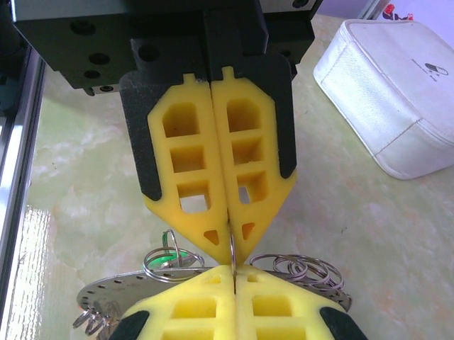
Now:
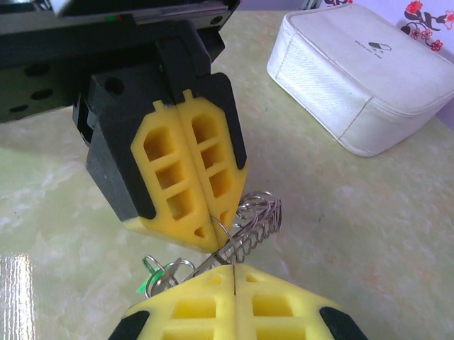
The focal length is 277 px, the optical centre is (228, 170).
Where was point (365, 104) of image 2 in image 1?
[411, 125]
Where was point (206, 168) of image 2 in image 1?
moved
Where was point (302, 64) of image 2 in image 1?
[352, 73]
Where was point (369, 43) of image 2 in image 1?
[426, 64]
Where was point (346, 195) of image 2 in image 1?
[372, 212]
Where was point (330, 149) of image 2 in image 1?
[364, 163]
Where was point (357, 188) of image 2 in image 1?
[384, 207]
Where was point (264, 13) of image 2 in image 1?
[319, 17]
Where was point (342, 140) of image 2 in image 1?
[378, 157]
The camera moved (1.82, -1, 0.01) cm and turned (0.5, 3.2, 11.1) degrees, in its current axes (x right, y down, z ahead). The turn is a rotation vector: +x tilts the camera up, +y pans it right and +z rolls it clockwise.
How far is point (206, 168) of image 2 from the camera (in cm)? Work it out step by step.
In image 1: it moved, so can't triangulate
Estimated depth ≈ 10.8 cm
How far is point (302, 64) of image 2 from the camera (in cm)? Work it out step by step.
In image 1: (352, 73)
Lens distortion: small
Without the rotation = (352, 73) rotated by (-0.5, -3.2, -11.1) degrees = (314, 58)
Shift in x = 314 - 302 = 12 px
Pixels from centre = 314 - 228 = 86 px
Depth = (focal length × move right - pixels from centre × move ahead) / shift = (277 × 1.82 - 86 × 0.01) / 12 = (504.14 - 0.86) / 12 = 503.28 / 12 = 41.9 cm
